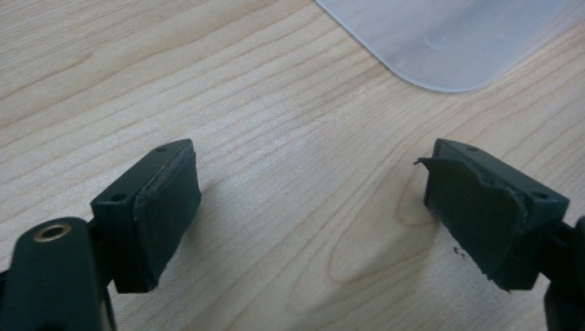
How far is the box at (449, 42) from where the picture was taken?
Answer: 13.4 cm.
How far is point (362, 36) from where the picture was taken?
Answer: 13.4 cm.
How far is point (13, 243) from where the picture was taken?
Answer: 9.7 cm.
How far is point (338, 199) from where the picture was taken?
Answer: 10.5 cm.
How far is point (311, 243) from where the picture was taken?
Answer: 9.9 cm.
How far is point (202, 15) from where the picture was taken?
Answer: 13.9 cm.
